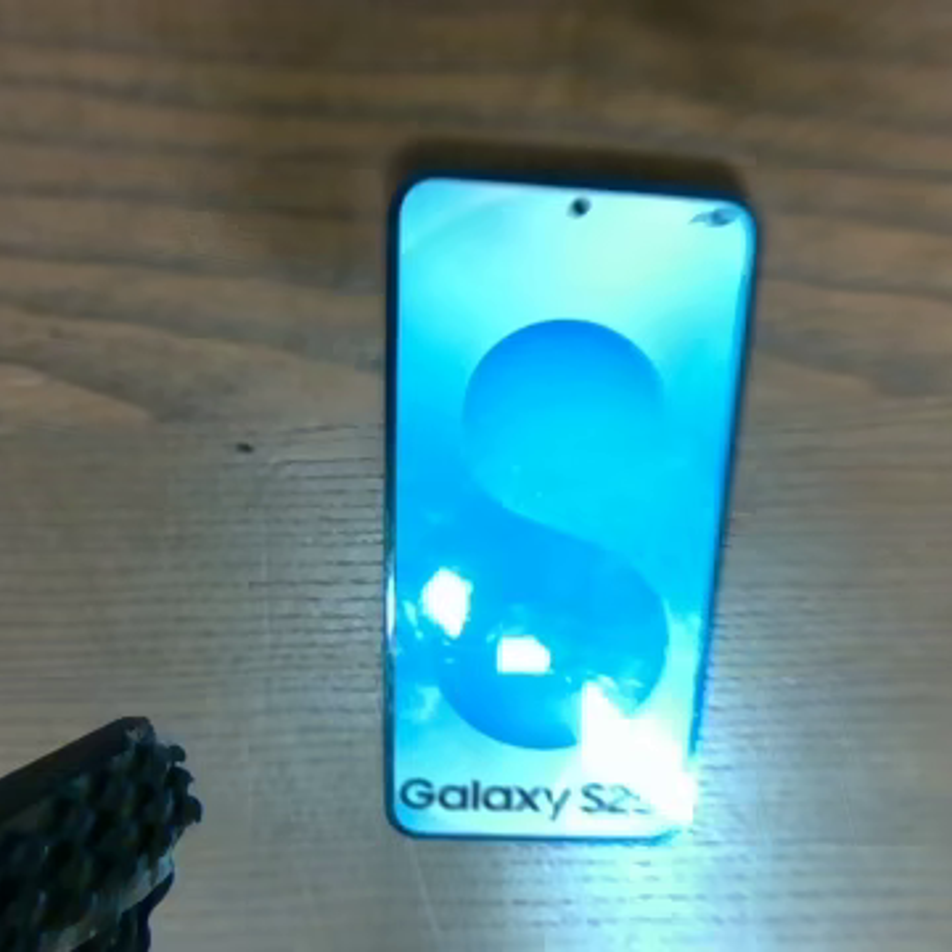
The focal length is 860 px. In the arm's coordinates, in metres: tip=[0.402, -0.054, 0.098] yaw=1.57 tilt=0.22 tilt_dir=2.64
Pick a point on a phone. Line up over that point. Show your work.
Phone: at (567, 286)
Spot straight below the gripper: (542, 519)
Gap right in the image ~ 0.005 m
Gap up in the image ~ 0.049 m
Image right, in the arm's axes = (cos(yaw), sin(yaw)) = (cos(1.57), sin(1.57)) = (0.001, 1.000)
Image up, in the arm's axes = (-sin(yaw), cos(yaw)) = (-1.000, 0.001)
Move = gap right * image right + gap up * image up = 0.005 * (0.001, 1.000) + 0.049 * (-1.000, 0.001) = (-0.049, 0.005) m
Goal = tip + move = (0.402, -0.054) + (-0.049, 0.005) = (0.353, -0.049) m
Length of the move = sqrt((-0.049)**2 + 0.005**2) = 0.049 m
Lined up before the move (within 0.02 m)? 0.049 >= 0.02, so no
